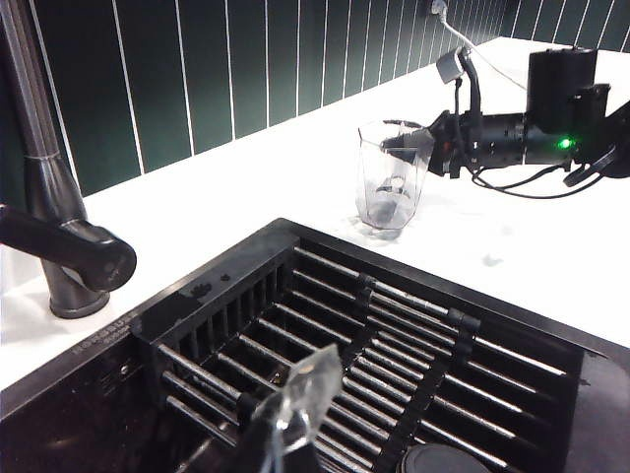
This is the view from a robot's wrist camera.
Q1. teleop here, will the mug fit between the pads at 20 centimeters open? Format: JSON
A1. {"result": true}

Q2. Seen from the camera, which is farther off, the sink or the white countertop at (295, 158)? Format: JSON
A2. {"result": "white countertop"}

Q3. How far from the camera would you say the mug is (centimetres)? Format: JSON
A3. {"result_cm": 47}

